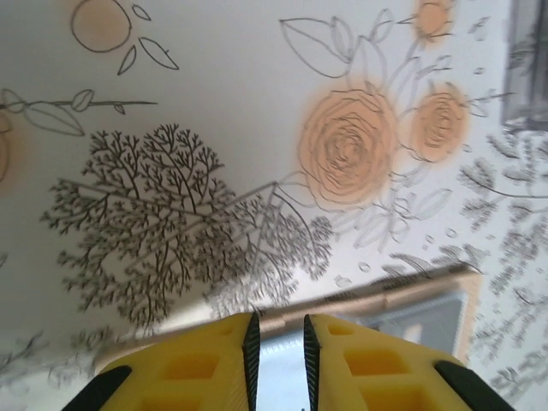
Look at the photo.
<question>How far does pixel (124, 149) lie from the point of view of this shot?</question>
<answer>About 0.084 metres.</answer>
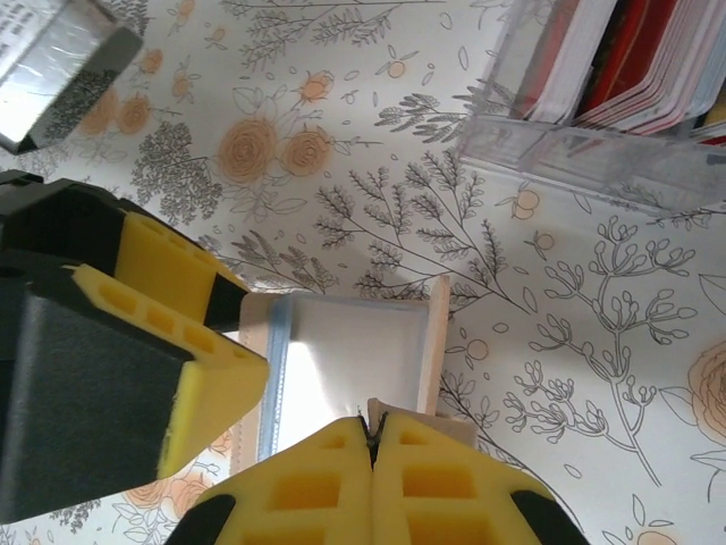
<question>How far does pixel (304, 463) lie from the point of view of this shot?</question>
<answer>About 0.071 metres.</answer>
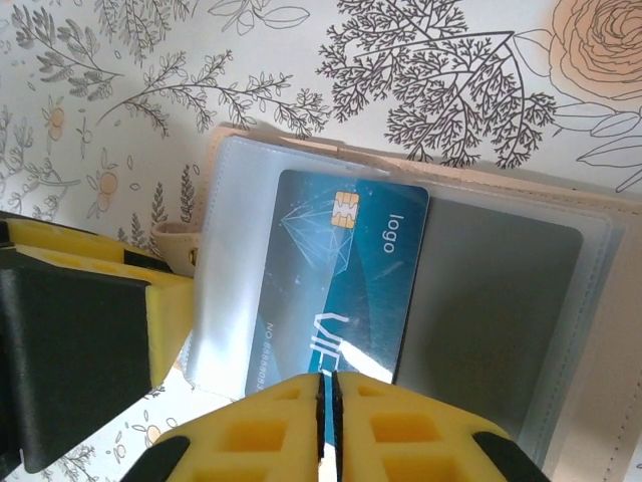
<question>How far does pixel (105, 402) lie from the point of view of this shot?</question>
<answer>About 0.115 metres.</answer>
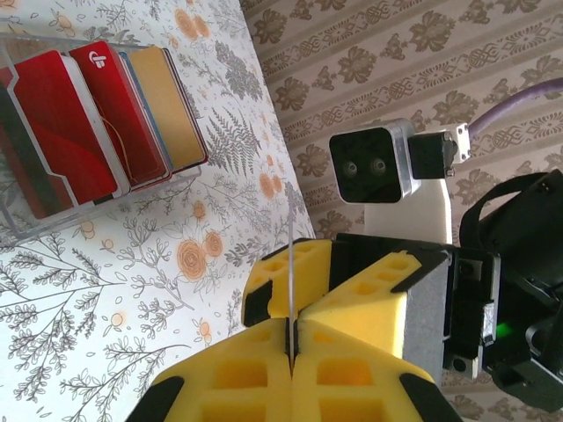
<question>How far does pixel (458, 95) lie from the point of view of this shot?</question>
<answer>About 0.574 metres.</answer>
